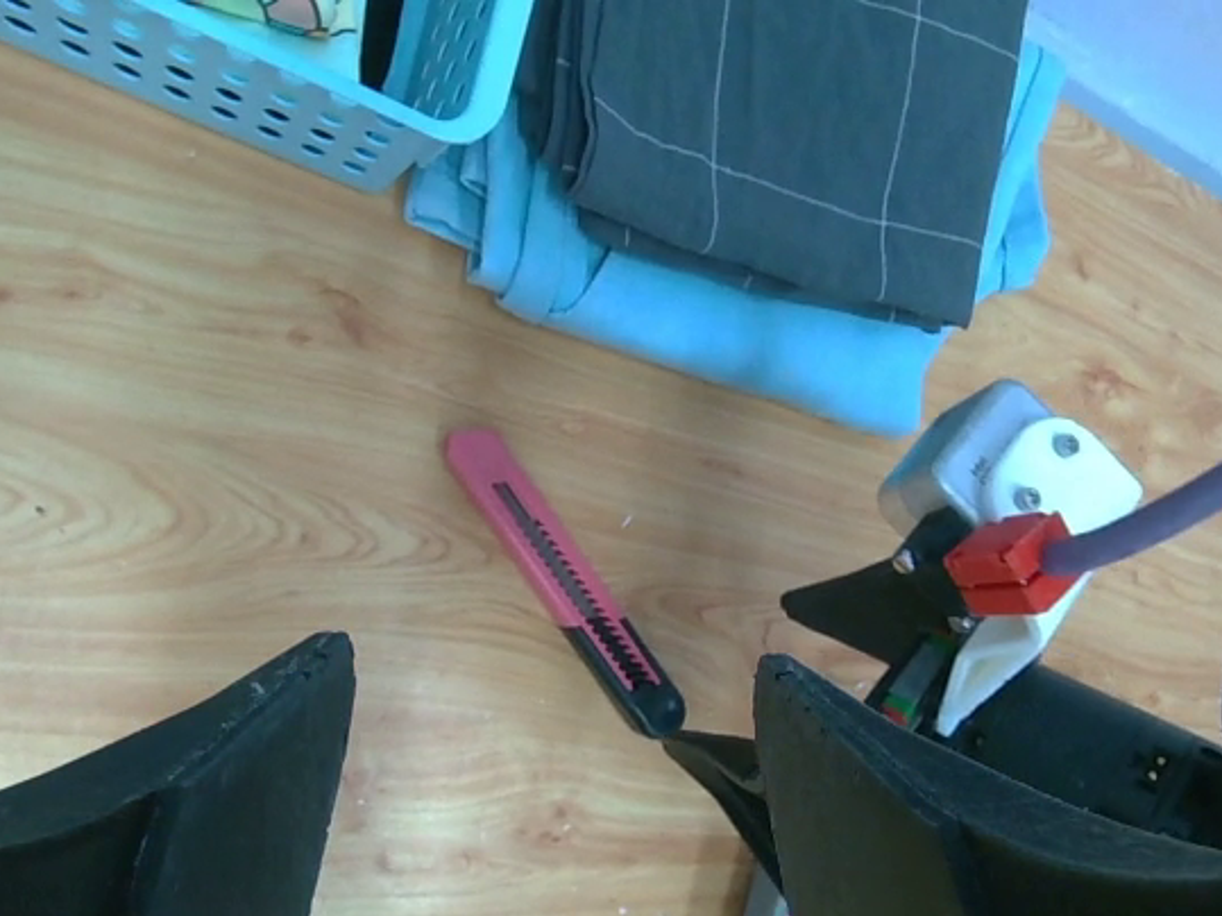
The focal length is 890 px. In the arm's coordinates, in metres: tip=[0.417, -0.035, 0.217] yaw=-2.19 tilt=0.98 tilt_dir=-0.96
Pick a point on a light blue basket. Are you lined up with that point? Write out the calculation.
Light blue basket: pixel (239, 78)
Going straight down, the gripper lands at: (315, 611)
Gap right in the picture ≈ -0.040 m
Gap up in the picture ≈ 0.162 m
Picture right, in the arm's axes = (cos(yaw), sin(yaw)) = (cos(-2.19), sin(-2.19)) = (-0.580, -0.814)
Picture up, in the arm's axes = (-sin(yaw), cos(yaw)) = (0.814, -0.580)
Move = gap right × picture right + gap up × picture up = -0.040 × (-0.580, -0.814) + 0.162 × (0.814, -0.580) = (0.155, -0.061) m
Target = tip + move = (0.417, -0.035) + (0.155, -0.061) = (0.572, -0.096) m
Distance to move = √(0.155² + (-0.061)²) = 0.167 m
Lined up (within 0.02 m)? 0.167 ≥ 0.02, so no
